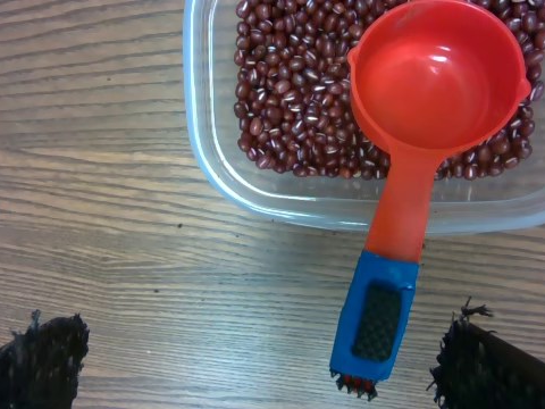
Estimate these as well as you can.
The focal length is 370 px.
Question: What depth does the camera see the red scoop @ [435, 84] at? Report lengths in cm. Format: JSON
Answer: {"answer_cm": 15.9}

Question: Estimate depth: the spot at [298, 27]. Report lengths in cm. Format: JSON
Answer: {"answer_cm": 17.0}

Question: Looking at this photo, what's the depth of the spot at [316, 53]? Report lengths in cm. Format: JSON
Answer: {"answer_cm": 17.4}

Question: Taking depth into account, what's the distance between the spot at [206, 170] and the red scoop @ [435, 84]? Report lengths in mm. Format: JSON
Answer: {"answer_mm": 105}

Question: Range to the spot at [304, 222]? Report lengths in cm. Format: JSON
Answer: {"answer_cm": 15.3}

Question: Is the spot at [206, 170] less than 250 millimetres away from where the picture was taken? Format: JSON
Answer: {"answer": true}

